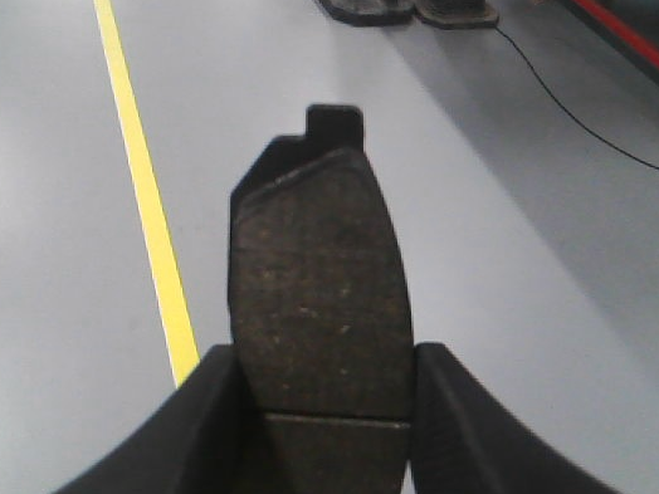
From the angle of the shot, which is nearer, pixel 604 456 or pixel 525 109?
pixel 604 456

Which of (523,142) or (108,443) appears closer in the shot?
(108,443)

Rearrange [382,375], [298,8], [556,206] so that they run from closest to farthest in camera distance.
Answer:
[382,375] < [556,206] < [298,8]

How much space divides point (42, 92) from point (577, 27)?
2.27m

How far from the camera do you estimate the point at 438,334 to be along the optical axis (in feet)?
4.69

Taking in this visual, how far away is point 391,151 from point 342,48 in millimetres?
633

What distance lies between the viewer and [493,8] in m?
2.71

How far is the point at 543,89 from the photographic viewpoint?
2348 millimetres

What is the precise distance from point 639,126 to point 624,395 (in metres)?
1.25

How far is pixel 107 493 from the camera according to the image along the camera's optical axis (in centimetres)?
7.0

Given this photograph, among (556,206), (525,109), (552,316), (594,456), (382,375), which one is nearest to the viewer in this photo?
(382,375)

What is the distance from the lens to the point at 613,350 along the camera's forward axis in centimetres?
149.2

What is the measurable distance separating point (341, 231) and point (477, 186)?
178.7 cm

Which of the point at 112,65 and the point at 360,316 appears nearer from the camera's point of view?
the point at 360,316

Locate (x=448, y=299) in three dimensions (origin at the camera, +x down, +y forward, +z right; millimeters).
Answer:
(129, 1511, 288)

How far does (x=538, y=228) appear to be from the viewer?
176.3 centimetres

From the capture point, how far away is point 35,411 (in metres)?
1.16

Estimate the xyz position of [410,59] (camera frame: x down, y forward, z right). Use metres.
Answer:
(-0.714, 2.348, 0.308)

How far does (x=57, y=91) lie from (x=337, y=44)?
102.0 cm

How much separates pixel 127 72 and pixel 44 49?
0.28m

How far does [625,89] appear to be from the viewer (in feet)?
8.02

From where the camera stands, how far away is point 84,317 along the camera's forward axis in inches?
51.63

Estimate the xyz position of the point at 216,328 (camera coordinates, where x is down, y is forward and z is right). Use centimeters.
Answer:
(17.6, 133.6, -24.2)
